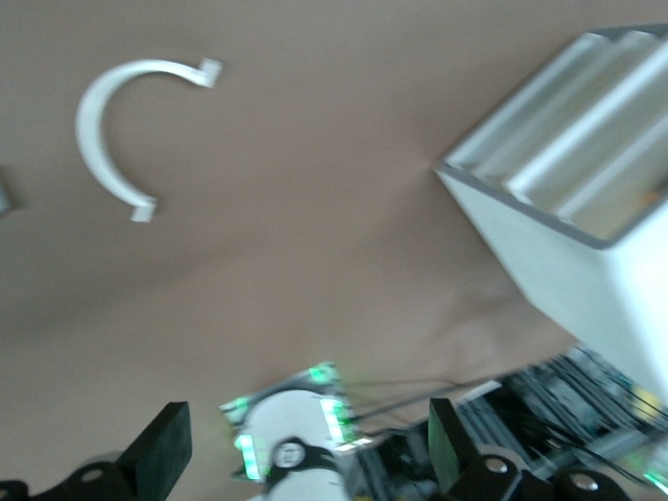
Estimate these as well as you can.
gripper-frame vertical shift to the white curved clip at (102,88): Up by 0.211 metres
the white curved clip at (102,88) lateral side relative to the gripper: Left
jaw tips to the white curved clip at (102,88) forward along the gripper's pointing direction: 0.266 metres
